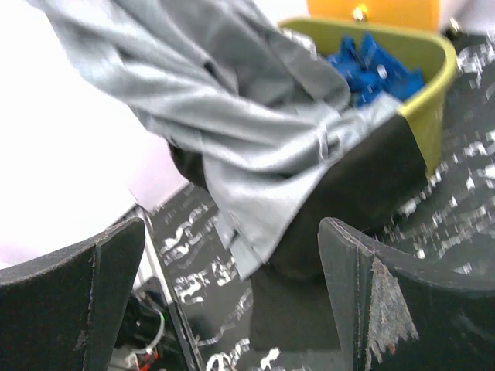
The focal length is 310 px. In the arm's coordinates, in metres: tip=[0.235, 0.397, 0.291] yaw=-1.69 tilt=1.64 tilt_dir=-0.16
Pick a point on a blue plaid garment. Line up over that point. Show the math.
Blue plaid garment: pixel (372, 73)
Going straight down, the gripper lands at: (358, 359)
Offset right in the image ~ 0.134 m
Offset up in the image ~ 0.312 m
Image right, in the arm's axes = (cos(yaw), sin(yaw)) = (cos(-1.69), sin(-1.69)) = (-0.119, -0.993)
Image up, in the arm's axes = (-sin(yaw), cos(yaw)) = (0.993, -0.119)
Move = offset right * image right + offset up * image up = 0.134 * (-0.119, -0.993) + 0.312 * (0.993, -0.119) = (0.294, -0.170) m
New position = tip + move = (0.235, 0.397) + (0.294, -0.170) = (0.529, 0.227) m
Distance to move = sqrt(0.294**2 + (-0.170)**2) = 0.340 m
Lined up before moving (within 0.02 m)? 0.340 >= 0.02, so no
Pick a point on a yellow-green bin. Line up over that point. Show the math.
Yellow-green bin: pixel (428, 52)
Going straight down, the gripper lands at: (358, 359)
Offset right in the image ~ 0.185 m
Offset up in the image ~ 0.249 m
Image right, in the arm's axes = (cos(yaw), sin(yaw)) = (cos(-1.69), sin(-1.69)) = (-0.119, -0.993)
Image up, in the arm's axes = (-sin(yaw), cos(yaw)) = (0.993, -0.119)
Move = offset right * image right + offset up * image up = 0.185 * (-0.119, -0.993) + 0.249 * (0.993, -0.119) = (0.225, -0.213) m
New position = tip + move = (0.235, 0.397) + (0.225, -0.213) = (0.460, 0.184) m
Distance to move = sqrt(0.225**2 + (-0.213)**2) = 0.310 m
Lined up before moving (within 0.02 m)? 0.310 >= 0.02, so no
